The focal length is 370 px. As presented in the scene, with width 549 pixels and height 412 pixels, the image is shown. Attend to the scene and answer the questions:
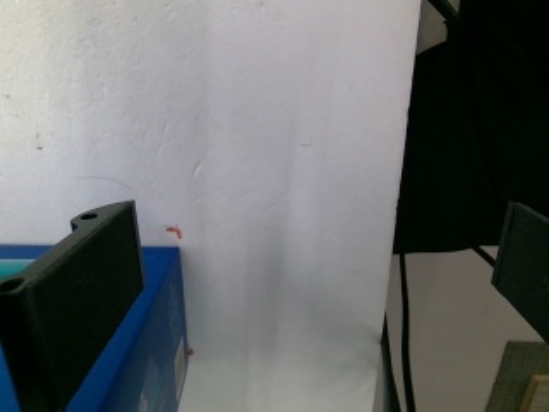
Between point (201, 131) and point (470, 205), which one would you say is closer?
point (201, 131)

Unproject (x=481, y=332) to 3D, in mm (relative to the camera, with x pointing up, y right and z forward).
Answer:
(-422, 692, 1219)

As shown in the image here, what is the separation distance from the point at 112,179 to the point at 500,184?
29.5 cm

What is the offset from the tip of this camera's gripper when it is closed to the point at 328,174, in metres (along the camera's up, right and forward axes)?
(0.028, 0.022, 0.124)

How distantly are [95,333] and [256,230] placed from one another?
6.74 inches

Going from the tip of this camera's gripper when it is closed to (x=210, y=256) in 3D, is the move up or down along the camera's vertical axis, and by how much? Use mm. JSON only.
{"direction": "down", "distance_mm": 27}

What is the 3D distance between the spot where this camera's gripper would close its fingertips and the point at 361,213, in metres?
0.140

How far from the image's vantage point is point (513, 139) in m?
0.287

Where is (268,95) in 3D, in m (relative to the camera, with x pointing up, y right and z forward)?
(0.066, -0.003, 0.221)

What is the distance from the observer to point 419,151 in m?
0.319

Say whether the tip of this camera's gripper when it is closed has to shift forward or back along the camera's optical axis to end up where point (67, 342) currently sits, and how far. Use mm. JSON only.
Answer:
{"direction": "back", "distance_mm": 44}

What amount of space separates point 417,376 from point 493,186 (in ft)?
3.894

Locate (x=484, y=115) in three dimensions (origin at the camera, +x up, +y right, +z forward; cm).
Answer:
(7.3, 17.0, 29.6)

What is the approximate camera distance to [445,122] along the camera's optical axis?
310mm

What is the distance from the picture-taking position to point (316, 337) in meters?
0.276

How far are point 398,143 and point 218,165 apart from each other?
114 mm

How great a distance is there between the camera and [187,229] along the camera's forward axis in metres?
0.245

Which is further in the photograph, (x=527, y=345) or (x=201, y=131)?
(x=527, y=345)

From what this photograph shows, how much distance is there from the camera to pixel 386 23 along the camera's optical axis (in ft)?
0.690

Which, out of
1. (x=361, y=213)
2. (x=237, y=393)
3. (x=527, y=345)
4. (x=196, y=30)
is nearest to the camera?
(x=196, y=30)

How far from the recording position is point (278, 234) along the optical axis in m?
0.249

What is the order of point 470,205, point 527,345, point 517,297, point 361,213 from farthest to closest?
point 527,345, point 470,205, point 361,213, point 517,297

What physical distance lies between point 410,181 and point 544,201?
4.20 inches

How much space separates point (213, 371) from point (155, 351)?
0.108 metres

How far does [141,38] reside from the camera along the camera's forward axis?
0.209 meters

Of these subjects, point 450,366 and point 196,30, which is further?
point 450,366

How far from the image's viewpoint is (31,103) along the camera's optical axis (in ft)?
0.713
